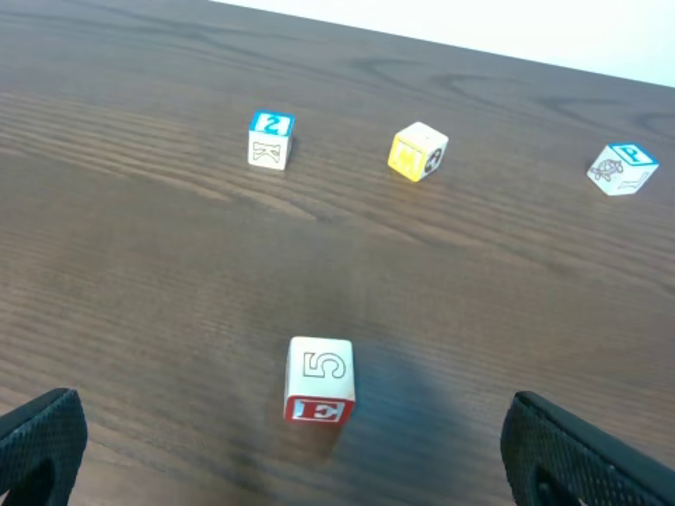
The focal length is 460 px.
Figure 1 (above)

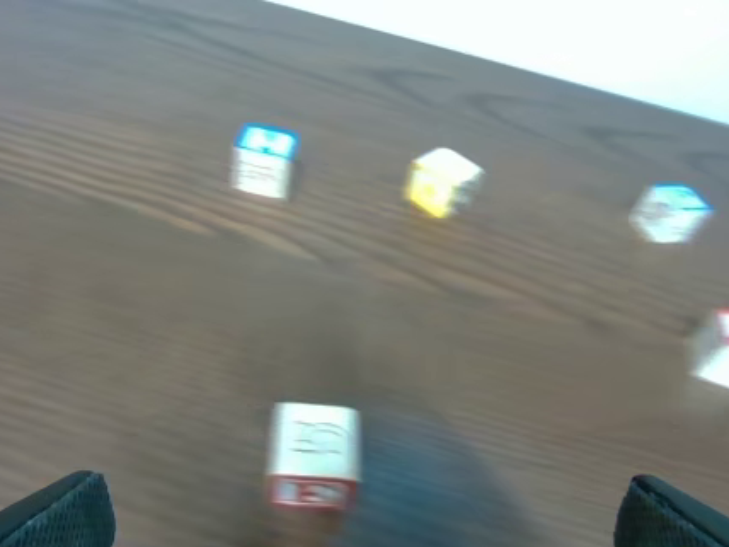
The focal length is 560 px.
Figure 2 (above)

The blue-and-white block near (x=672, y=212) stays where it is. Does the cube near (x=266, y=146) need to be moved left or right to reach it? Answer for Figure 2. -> right
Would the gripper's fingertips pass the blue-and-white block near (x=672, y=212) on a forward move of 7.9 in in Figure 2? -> no
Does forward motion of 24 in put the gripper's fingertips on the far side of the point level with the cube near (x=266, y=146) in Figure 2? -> yes
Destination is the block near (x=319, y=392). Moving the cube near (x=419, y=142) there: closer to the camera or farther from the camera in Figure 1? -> closer
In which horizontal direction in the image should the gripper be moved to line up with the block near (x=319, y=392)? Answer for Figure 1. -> right
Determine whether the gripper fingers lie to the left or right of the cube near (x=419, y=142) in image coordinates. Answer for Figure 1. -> left
